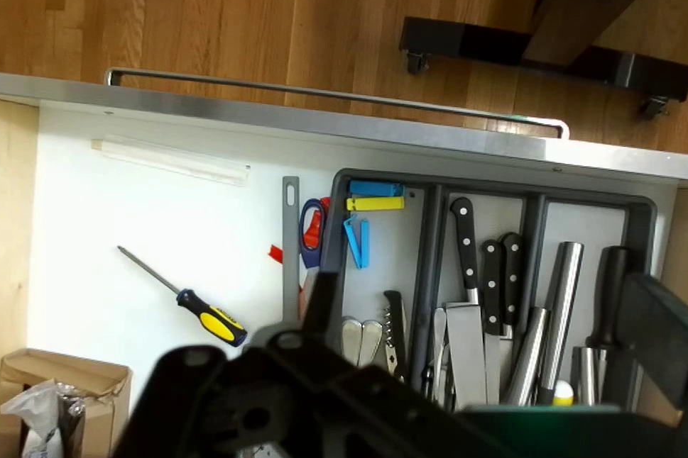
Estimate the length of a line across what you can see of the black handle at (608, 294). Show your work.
Real size ~ 11.1 cm
Edges: (602, 347), (614, 246)
Apparent size = sqrt((614 - 602)**2 + (347 - 246)**2) = 102 px
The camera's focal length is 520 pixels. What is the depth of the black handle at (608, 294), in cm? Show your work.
Distance from the camera = focal length * real size / apparent size = 520 * 11.1 / 102 = 56.6 cm
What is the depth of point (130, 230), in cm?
65.6
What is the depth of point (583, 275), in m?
0.573
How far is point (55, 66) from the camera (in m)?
1.425
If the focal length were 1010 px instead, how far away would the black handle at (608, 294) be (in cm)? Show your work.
Distance from the camera = focal length * real size / apparent size = 1010 * 11.1 / 102 = 109.9 cm
